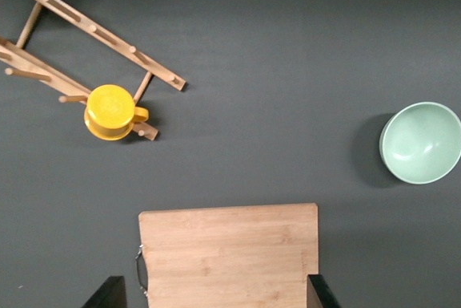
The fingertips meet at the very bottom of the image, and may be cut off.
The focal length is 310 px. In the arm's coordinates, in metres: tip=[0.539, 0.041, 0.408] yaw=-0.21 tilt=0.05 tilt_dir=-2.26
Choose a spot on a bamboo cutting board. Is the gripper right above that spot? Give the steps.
Bamboo cutting board: pixel (226, 266)
Going straight down, the gripper lands at: (236, 181)
Offset right in the image ≈ -0.022 m
Offset up in the image ≈ -0.161 m
Image right, in the arm's axes = (cos(yaw), sin(yaw)) = (cos(-0.21), sin(-0.21)) = (0.978, -0.208)
Image up, in the arm's axes = (-sin(yaw), cos(yaw)) = (0.208, 0.978)
Move = offset right * image right + offset up * image up = -0.022 * (0.978, -0.208) + (-0.161) * (0.208, 0.978) = (-0.055, -0.153) m
New position = tip + move = (0.539, 0.041) + (-0.055, -0.153) = (0.484, -0.112) m
Length of the move = sqrt((-0.055)^2 + (-0.153)^2) = 0.163 m
Lined up (within 0.02 m)? 0.163 >= 0.02, so no
